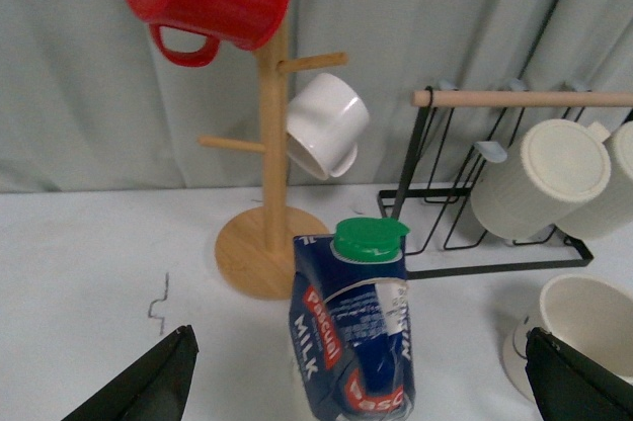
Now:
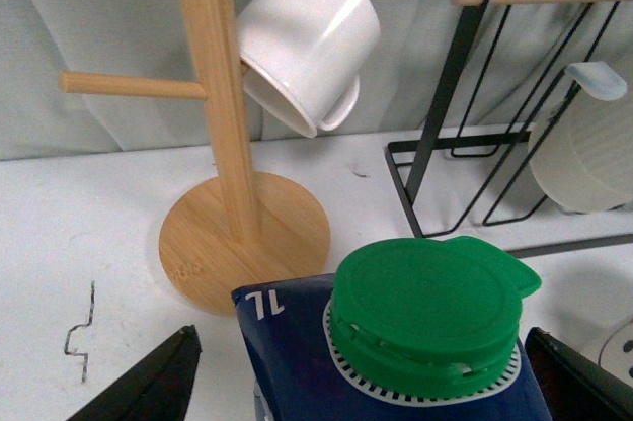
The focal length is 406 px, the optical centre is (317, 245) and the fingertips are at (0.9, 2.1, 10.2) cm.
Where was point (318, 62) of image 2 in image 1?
[331, 134]
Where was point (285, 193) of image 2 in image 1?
[303, 221]
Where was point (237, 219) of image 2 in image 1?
[272, 234]
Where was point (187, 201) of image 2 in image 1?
[235, 223]
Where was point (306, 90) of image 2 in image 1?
[323, 150]
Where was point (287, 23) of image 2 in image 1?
[314, 111]
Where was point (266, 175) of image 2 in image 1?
[292, 209]
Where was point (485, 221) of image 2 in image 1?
[445, 246]
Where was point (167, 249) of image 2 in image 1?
[220, 253]
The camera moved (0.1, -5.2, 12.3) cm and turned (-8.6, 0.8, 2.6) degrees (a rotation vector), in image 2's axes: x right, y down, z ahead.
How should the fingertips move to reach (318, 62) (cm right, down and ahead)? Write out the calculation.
Match in image 1: (331, 134)
Lens distortion: small
Corrected for the turn = (331, 134) rotated by (8.6, -0.8, -2.6) degrees = (319, 65)
Disparity in y = 65 - 62 = 3 px, too small to triangulate
Depth by eye: about 19.7 cm
Right of the camera = (x - centre x) * depth / focal length = (318 - 317) * 19.7 / 406 = 0.0 cm
Down from the camera = (y - centre y) * depth / focal length = (62 - 245) * 19.7 / 406 = -8.9 cm
Offset = (right, down, depth) - fingertips = (0.0, -8.9, 19.7) - (0.9, 2.1, 10.2) = (-0.9, -11.0, 9.5) cm
Between the fingers? no
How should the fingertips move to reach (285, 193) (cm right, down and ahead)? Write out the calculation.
Match in image 1: (303, 221)
Lens distortion: small
Corrected for the turn = (303, 221) rotated by (8.6, -0.8, -2.6) degrees = (294, 160)
Disparity in y = 160 - 193 = -33 px
Pixels from centre = 160 - 245 = -85 px
Depth = (focal length * move down - pixels from centre * move ahead) / disparity = (406 * (-5.2) - (-85) * 12.3) / (-33) = (-2111.2 - (-1045.5)) / (-33) = -1065.7 / (-33) = 32.3 cm
Right of the camera = (x - centre x) * depth / focal length = (285 - 317) * 32.3 / 406 = -2.5 cm
Down from the camera = (y - centre y) * depth / focal length = (193 - 245) * 32.3 / 406 = -4.1 cm
Offset = (right, down, depth) - fingertips = (-2.5, -4.1, 32.3) - (0.9, 2.1, 10.2) = (-3.4, -6.2, 22.1) cm
Between the fingers? no
